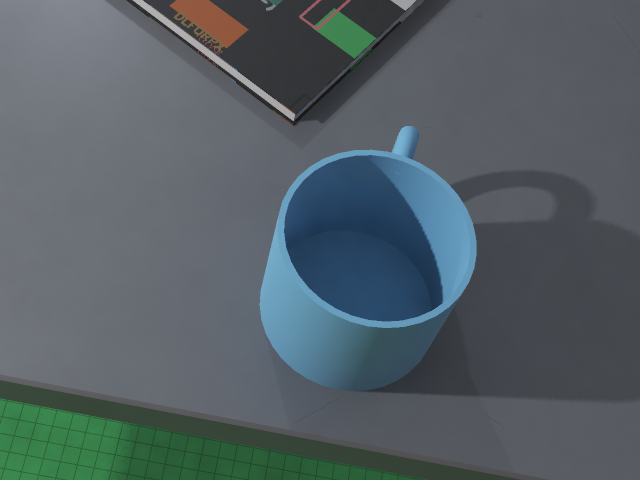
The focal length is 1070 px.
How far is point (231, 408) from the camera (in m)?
0.504
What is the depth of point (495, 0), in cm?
65.5
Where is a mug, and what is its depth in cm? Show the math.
Location: (365, 266)
Edge pixels: (264, 329), (463, 204)
Size in pixels = √((463 - 264)² + (329 - 204)²) = 235 px
Physical size ≈ 11.4 cm
Depth = focal length × physical size / size in pixels = 1070 × 11.4 / 235 = 51.9 cm
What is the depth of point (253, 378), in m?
0.513
